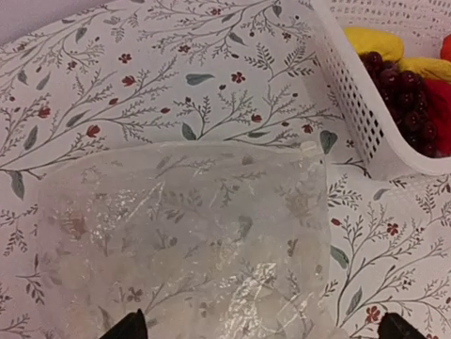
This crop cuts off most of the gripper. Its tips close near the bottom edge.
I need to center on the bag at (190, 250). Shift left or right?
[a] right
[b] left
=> [b]
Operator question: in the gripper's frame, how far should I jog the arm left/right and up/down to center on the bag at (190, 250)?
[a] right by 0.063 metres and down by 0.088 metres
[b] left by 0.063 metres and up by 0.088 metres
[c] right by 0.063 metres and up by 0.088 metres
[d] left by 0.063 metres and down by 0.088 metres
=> [d]
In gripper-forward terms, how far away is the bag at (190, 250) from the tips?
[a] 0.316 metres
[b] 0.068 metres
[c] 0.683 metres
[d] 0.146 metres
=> [d]
